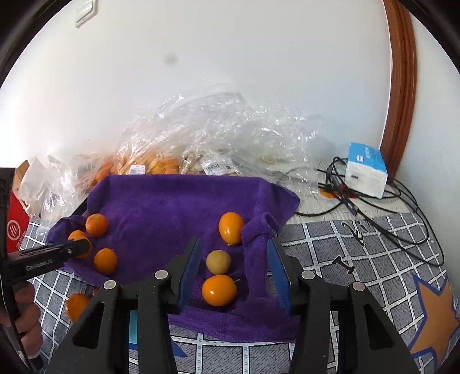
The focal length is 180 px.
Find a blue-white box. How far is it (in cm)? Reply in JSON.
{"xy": [365, 169], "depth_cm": 25.7}
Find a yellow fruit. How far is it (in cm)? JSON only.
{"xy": [218, 261], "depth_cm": 17.1}
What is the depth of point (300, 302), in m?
0.06
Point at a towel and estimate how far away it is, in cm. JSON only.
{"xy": [172, 206], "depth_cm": 27.4}
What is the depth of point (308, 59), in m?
0.27
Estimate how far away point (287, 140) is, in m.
0.31
